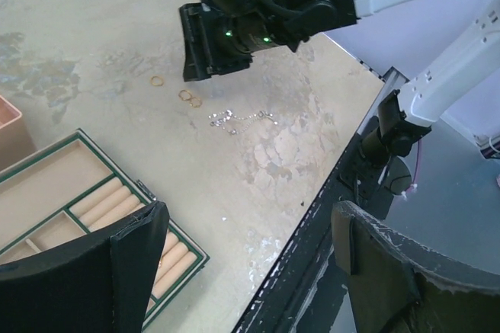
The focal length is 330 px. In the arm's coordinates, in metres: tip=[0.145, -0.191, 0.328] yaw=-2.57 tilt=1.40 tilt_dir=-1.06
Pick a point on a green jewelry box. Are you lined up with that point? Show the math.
Green jewelry box: at (65, 192)
Going straight down, the gripper lands at: (179, 295)
Gap right in the image ≈ -0.145 m
Gap up in the image ≈ 0.104 m
Image right, in the arm's axes = (cos(yaw), sin(yaw)) = (cos(-2.57), sin(-2.57)) = (-0.841, -0.541)
Image up, in the arm's axes = (-sin(yaw), cos(yaw)) = (0.541, -0.841)
Move = gap right * image right + gap up * image up = -0.145 * (-0.841, -0.541) + 0.104 * (0.541, -0.841) = (0.178, -0.009) m
New position = tip + move = (0.145, -0.191) + (0.178, -0.009) = (0.323, -0.200) m
Length of the move = sqrt(0.178^2 + (-0.009)^2) = 0.178 m
Lined up (within 0.02 m)? 0.178 >= 0.02, so no
